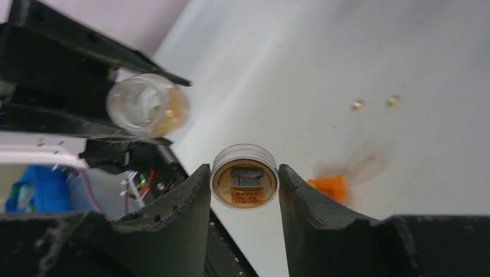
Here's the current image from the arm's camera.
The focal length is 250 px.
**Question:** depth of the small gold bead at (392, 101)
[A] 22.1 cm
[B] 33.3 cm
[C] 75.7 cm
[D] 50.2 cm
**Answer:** B

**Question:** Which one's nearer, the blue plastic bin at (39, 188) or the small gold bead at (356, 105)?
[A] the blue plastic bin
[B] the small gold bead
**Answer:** B

